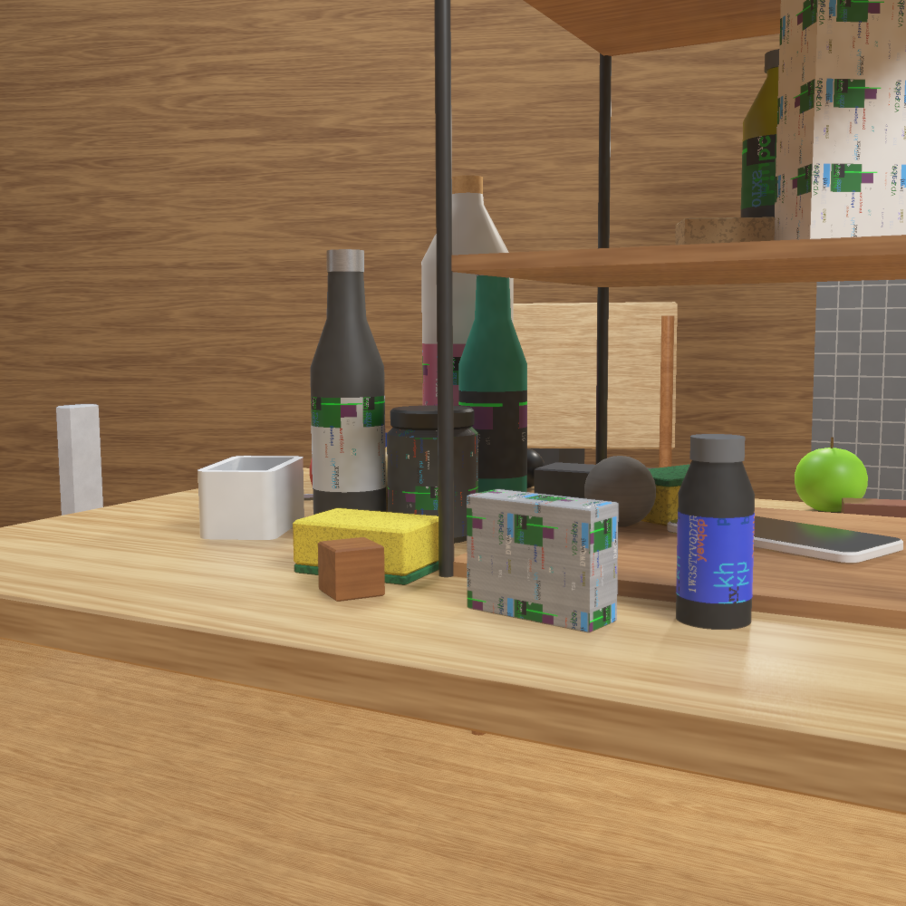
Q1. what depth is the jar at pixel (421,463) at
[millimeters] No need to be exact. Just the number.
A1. 799

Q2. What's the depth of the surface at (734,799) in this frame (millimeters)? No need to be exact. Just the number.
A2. 1749

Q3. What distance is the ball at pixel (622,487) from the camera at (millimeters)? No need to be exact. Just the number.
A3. 798

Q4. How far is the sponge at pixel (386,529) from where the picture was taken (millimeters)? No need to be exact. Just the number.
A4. 685

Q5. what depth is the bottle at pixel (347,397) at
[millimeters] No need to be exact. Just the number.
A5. 814

